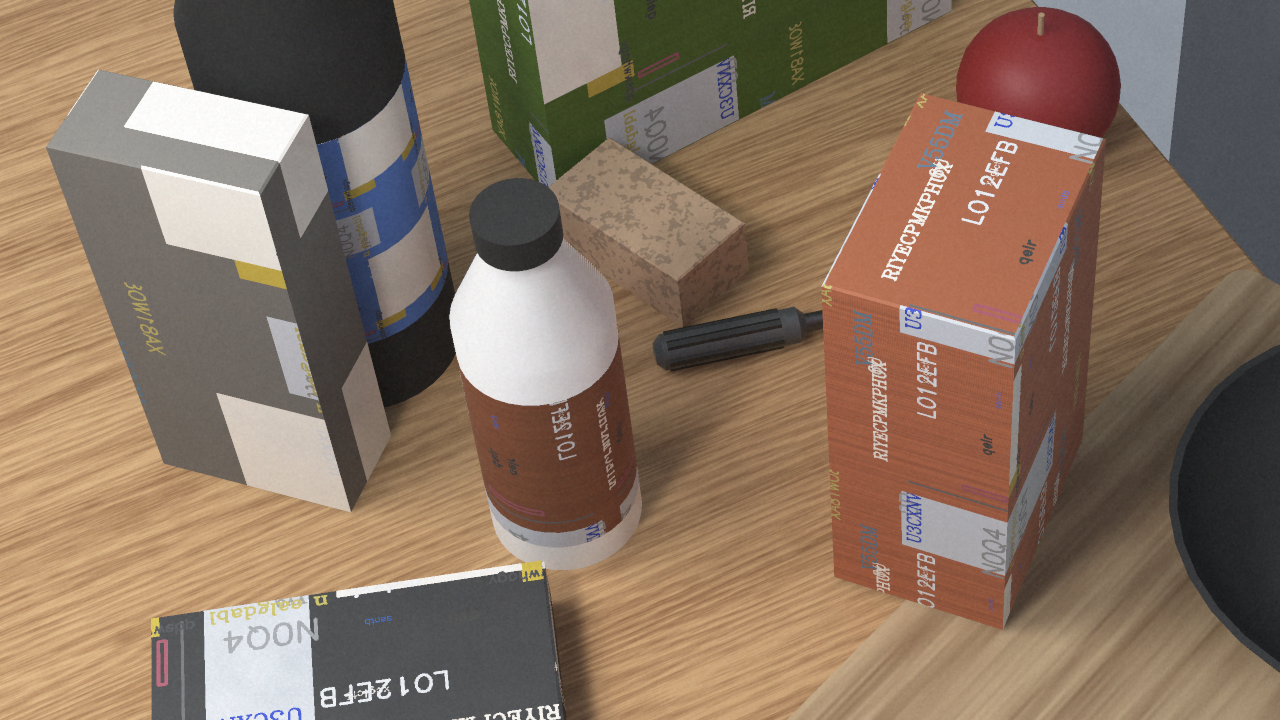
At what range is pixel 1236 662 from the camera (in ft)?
3.052

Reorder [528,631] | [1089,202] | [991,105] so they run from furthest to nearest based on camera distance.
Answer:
1. [991,105]
2. [528,631]
3. [1089,202]

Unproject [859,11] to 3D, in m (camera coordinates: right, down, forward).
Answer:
(0.093, -0.148, 1.115)

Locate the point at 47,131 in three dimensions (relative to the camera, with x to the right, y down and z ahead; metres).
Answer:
(-0.259, -0.100, 1.150)

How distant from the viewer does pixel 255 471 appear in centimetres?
100.7

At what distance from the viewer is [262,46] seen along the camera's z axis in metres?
0.888

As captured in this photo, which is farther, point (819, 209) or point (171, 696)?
point (819, 209)

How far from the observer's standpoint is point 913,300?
2.727ft

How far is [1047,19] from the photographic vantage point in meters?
1.057

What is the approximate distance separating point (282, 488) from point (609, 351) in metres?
0.171

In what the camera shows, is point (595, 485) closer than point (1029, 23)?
Yes

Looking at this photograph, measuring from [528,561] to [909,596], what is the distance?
14.3 centimetres

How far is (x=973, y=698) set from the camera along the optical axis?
930mm

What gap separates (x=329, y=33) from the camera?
35.11 inches

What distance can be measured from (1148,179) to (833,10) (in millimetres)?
149

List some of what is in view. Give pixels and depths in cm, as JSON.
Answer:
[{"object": "bottle", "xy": [544, 384], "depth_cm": 89.5}]

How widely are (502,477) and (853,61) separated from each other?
0.293 metres

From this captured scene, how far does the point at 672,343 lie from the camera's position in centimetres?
102.5
